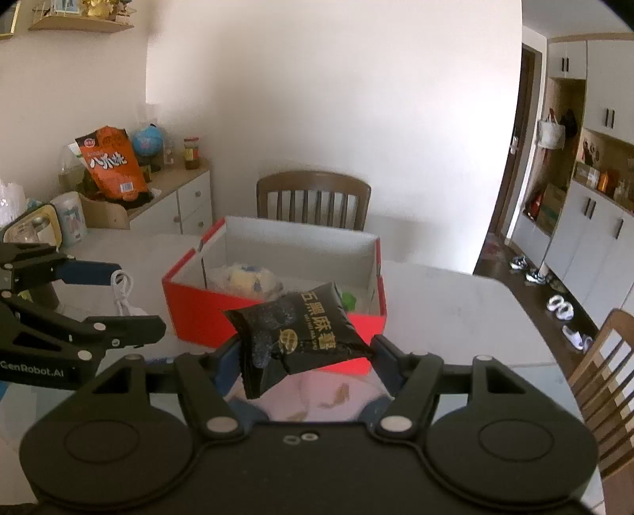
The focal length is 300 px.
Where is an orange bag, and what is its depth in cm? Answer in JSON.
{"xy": [106, 149], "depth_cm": 58.7}
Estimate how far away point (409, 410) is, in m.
0.061
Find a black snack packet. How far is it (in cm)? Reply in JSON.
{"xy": [296, 333], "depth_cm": 12.9}
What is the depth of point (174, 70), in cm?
96.5
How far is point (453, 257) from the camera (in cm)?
131.7
